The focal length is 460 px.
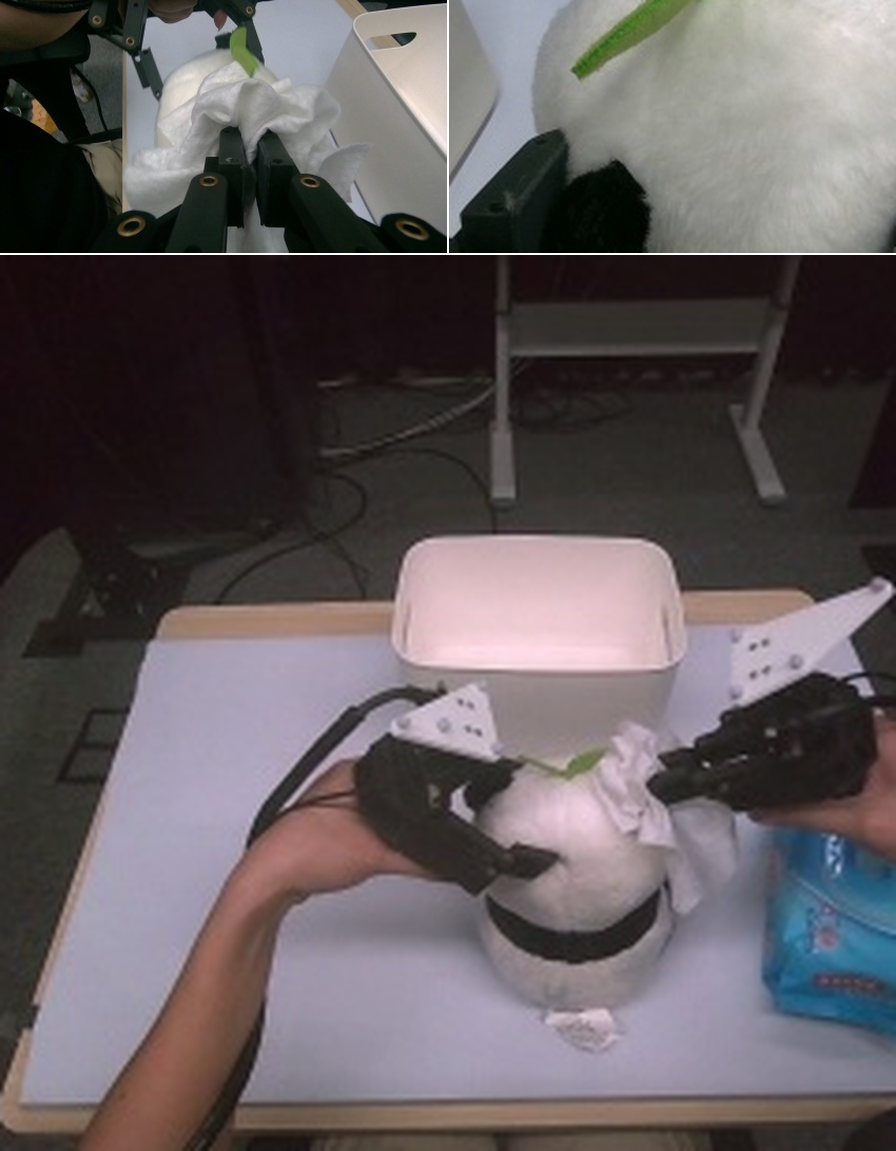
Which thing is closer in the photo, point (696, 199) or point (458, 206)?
point (696, 199)

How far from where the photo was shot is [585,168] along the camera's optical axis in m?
0.084

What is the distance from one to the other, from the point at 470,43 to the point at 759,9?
0.260 m

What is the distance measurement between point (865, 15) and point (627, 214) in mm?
51

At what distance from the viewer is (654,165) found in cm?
7.7

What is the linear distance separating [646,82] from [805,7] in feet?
0.096

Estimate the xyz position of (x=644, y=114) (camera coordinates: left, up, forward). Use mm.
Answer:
(5, 2, 79)

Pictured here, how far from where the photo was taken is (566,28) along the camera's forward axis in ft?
0.299

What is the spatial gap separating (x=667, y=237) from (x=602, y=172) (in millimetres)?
16

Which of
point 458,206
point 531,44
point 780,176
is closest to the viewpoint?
point 780,176

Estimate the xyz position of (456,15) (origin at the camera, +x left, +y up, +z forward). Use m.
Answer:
(0.125, 0.064, 0.269)

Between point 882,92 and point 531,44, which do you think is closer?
point 882,92

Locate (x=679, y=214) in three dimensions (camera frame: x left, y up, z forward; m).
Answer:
(-0.001, -0.014, 0.074)

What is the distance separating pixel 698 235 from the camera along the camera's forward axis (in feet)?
0.241

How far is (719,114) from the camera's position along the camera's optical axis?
74 mm

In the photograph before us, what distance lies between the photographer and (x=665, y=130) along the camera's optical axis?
0.077m

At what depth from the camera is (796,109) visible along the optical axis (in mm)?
71

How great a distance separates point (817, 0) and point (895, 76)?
1.8 cm

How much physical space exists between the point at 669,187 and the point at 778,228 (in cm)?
1.9

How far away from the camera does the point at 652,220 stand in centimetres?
7.6

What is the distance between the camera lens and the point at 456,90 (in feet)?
0.939

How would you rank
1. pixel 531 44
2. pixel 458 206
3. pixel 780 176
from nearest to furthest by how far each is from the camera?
pixel 780 176, pixel 458 206, pixel 531 44

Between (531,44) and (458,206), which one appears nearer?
(458,206)
